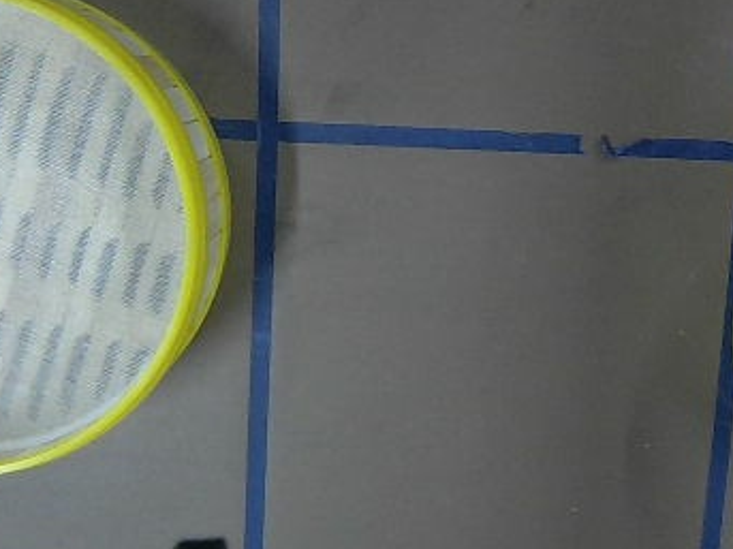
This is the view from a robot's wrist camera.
**Question:** Does the spot at (469,485) lie beyond 31 centimeters of the camera? (yes/no)
**Answer:** yes

**Question:** How far is the spot at (360,26) from where the picture was taken? Roughly is fine.
**Answer:** 47 centimeters

**Question:** how far is it the spot at (225,191) to the spot at (541,191)
Roughly is fine.
**Answer:** 15 centimeters

**Question:** Camera distance of the spot at (682,426)? Roughly is fine.
**Answer:** 51 centimeters

**Question:** How far is the spot at (528,133) from where the picture was taken? Roughly is fine.
**Answer:** 48 centimeters

**Question:** Estimate how far from the lens the spot at (18,411) is. Roughly is fine.
**Answer:** 50 centimeters

**Question:** Range to the spot at (225,191)? Roughly is fine.
**Answer:** 48 centimeters

